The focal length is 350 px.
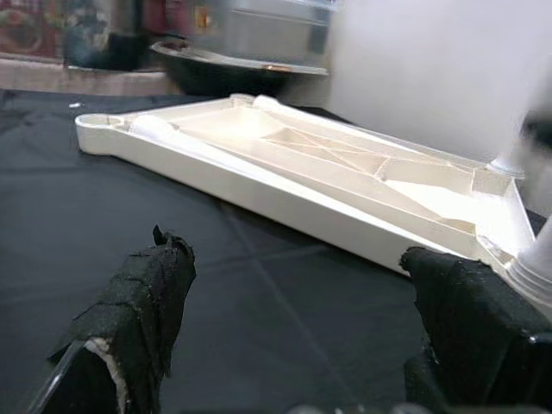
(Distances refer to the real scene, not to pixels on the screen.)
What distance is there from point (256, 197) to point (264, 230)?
33mm

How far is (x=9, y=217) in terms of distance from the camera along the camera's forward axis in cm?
27.6

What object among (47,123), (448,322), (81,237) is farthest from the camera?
(47,123)

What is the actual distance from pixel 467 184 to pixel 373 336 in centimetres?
34.1

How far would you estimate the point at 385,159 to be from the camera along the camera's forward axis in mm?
494

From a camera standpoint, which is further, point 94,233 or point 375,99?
point 375,99

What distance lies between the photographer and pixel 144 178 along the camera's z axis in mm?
378

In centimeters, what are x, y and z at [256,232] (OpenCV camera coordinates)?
(-2.1, 2.2, 31.9)

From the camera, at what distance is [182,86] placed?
780 millimetres

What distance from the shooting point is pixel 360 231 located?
30.1 centimetres

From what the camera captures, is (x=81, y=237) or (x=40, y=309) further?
(x=81, y=237)

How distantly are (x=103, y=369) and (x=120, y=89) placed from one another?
0.979 meters

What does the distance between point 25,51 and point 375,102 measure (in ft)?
2.652

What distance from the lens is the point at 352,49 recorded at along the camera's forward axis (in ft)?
2.546

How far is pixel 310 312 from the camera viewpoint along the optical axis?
0.239 m

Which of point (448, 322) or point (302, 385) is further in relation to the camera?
point (302, 385)

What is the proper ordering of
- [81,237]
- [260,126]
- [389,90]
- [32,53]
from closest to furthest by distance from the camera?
[81,237]
[260,126]
[389,90]
[32,53]

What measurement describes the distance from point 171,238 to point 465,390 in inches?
3.18

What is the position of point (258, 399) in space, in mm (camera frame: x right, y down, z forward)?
(-11, 96, 177)

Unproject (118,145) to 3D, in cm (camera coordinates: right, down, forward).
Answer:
(-18.9, -7.4, 40.9)

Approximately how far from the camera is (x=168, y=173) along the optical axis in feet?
1.265

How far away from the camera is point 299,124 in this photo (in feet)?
1.961

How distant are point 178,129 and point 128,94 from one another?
0.575 metres
